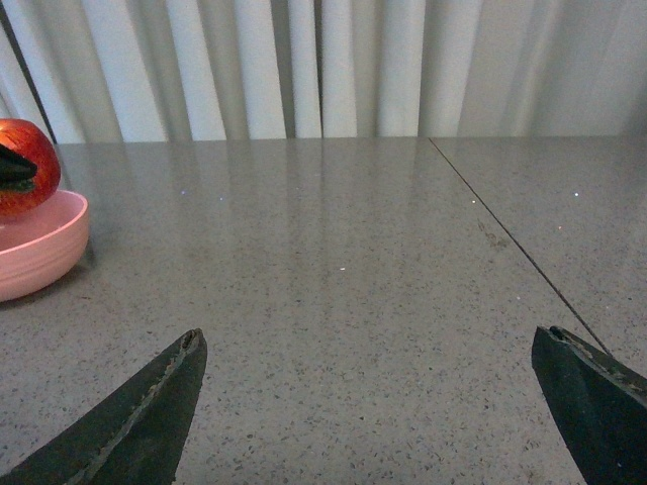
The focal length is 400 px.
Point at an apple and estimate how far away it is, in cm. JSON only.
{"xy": [30, 169], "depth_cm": 29.0}
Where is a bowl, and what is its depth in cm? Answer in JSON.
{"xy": [43, 241], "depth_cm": 28.5}
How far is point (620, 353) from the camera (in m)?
0.260
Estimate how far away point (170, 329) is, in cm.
28.2
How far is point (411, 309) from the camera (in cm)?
29.9
